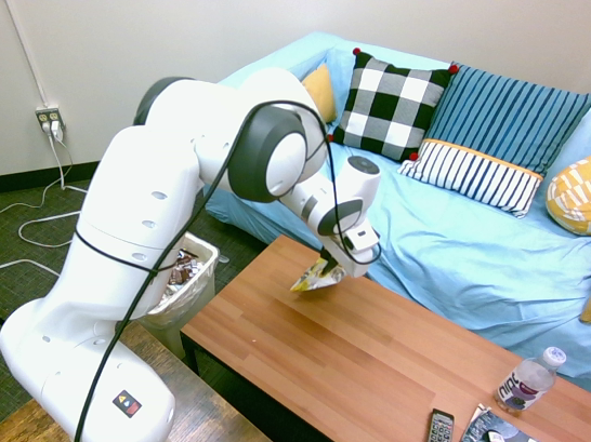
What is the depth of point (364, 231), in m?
0.91
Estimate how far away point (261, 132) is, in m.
0.42
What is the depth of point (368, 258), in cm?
92.5
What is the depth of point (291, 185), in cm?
45.5
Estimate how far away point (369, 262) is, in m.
0.93
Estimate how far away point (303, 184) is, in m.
0.82
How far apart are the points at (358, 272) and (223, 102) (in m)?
0.60
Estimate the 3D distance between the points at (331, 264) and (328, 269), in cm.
2.6
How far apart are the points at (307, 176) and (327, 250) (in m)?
0.43
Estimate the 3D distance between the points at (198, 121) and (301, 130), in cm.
10.8
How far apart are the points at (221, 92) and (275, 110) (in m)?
0.07
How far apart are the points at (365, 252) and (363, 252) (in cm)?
0.5
